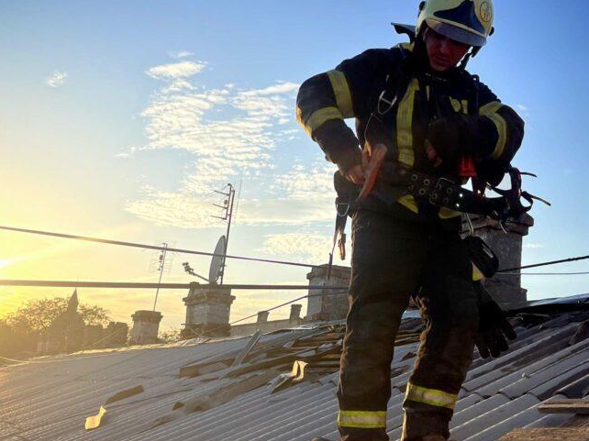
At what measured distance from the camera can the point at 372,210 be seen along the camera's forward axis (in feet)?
8.49

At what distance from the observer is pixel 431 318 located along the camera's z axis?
101 inches

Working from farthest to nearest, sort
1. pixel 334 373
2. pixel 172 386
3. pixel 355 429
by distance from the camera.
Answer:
pixel 172 386
pixel 334 373
pixel 355 429

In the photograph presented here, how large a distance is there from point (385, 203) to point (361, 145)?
386 mm

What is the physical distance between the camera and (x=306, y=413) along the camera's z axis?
4063mm

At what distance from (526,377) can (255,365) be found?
368 centimetres

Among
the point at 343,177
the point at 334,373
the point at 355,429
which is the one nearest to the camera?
the point at 355,429

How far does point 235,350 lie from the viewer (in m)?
8.07

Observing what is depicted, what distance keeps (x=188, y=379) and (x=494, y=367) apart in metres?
4.37

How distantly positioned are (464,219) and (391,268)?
0.75 metres

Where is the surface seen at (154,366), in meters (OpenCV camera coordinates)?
(-2.24, 2.35, 8.92)

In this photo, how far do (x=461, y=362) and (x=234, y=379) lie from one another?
4.26 metres

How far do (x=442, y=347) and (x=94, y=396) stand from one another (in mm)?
6324

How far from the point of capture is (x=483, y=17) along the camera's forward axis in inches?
104

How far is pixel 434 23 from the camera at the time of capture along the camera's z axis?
8.55 feet

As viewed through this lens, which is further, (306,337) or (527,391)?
(306,337)

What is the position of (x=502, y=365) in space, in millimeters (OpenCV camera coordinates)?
(1462, 1019, 3867)

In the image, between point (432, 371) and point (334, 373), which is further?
point (334, 373)

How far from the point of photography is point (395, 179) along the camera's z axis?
2.52 metres

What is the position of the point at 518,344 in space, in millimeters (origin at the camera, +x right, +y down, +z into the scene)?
(1765, 975, 4336)

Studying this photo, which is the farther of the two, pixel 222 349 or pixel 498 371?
pixel 222 349

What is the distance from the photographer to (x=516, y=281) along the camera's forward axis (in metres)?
5.90

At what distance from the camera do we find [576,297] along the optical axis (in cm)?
482
